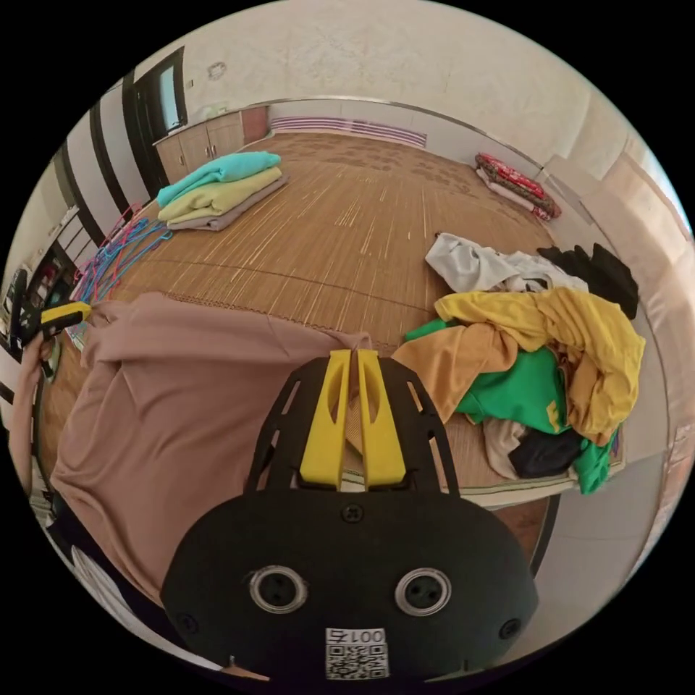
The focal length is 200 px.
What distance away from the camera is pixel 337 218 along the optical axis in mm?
435

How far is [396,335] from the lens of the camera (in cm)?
30.6

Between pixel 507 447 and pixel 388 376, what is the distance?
10.95 inches

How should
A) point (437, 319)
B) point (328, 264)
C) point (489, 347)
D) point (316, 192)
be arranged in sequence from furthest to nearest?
point (316, 192) > point (328, 264) > point (437, 319) > point (489, 347)

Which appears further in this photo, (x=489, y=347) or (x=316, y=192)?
(x=316, y=192)

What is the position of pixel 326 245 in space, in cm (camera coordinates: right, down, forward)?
(-4.5, -22.3, 38.5)

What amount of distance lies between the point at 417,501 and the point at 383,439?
26 mm

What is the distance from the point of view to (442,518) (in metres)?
0.041

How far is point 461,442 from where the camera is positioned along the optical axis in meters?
0.251

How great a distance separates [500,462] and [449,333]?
0.217m

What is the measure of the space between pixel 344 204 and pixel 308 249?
23.3cm

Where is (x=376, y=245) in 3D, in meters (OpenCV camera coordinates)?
(0.061, -0.232, 0.400)

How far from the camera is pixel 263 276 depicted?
332mm

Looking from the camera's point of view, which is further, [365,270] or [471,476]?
[365,270]

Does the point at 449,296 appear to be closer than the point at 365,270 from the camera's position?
Yes

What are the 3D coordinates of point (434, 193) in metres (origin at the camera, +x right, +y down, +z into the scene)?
(0.331, -0.611, 0.596)

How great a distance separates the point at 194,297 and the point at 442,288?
18.50 inches

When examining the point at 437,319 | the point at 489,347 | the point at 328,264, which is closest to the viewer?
the point at 489,347

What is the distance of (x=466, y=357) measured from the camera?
0.224 meters

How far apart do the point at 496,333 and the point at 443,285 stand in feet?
0.517

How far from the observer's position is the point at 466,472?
0.234 metres

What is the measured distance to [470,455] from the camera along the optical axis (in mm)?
245

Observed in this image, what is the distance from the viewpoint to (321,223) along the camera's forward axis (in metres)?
0.420
